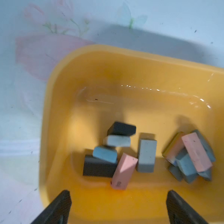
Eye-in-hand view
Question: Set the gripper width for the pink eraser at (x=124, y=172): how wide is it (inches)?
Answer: 0.9 in

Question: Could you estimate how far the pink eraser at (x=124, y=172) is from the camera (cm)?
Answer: 16.4 cm

